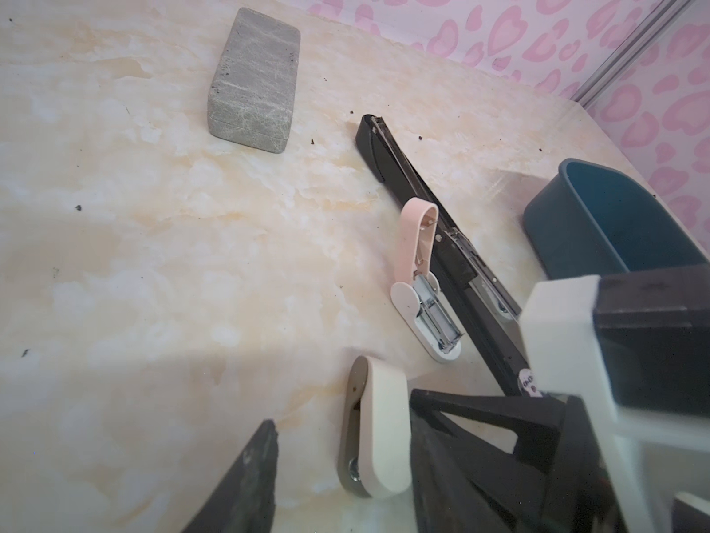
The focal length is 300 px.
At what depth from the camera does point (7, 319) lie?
140 mm

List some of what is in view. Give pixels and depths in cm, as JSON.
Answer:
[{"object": "small cream stapler", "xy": [380, 415], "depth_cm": 14.8}]

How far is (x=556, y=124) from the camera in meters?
0.58

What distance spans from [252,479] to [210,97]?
24.3cm

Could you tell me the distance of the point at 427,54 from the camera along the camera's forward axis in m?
0.52

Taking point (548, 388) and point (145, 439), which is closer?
point (548, 388)

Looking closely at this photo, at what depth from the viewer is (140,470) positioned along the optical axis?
5.23 inches

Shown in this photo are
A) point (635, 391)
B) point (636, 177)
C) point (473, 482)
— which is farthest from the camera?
point (636, 177)

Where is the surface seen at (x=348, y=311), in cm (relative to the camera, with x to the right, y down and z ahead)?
(-0.5, 3.0, 21.5)

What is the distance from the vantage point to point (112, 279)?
0.545 ft

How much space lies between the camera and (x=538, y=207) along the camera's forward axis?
332 millimetres

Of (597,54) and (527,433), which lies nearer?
(527,433)

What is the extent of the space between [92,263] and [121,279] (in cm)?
1.9

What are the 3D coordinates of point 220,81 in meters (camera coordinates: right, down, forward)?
(-0.107, -0.137, 0.232)

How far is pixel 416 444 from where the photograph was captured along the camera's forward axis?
0.09 meters

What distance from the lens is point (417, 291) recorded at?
21.9 centimetres

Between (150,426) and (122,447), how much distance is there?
0.01 metres

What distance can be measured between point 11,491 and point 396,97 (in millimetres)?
454
